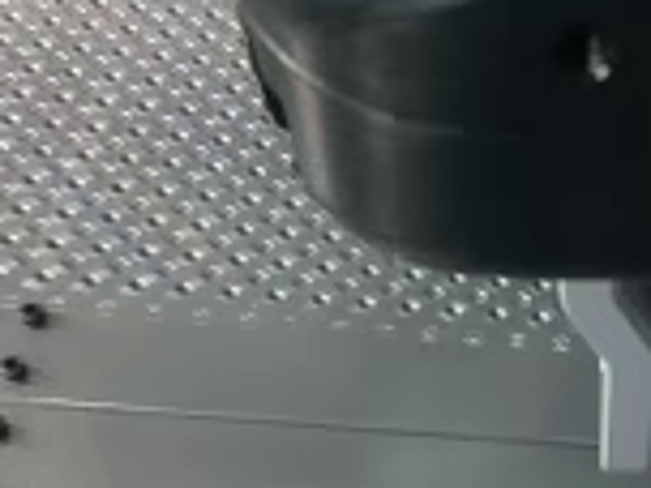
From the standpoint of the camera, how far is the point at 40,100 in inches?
27.25

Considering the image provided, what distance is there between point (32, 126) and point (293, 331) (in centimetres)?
18.5

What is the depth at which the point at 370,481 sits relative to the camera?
52.4 cm

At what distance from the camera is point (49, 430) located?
546 millimetres

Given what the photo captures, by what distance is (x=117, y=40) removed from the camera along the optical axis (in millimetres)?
728

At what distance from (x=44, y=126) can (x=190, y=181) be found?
0.264 ft

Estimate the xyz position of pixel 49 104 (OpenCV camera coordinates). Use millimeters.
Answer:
(-133, -67, 690)

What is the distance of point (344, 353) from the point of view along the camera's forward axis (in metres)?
0.573

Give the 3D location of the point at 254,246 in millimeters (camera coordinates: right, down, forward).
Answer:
(-32, 1, 620)

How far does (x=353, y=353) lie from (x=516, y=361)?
2.81 inches

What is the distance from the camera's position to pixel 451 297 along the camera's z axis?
1.956 ft

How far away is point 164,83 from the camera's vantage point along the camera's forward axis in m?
0.704

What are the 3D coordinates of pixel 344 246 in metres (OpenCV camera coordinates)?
(0.009, 0.001, 0.619)

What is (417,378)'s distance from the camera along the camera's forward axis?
0.562 meters

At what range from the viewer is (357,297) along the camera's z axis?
0.597 metres
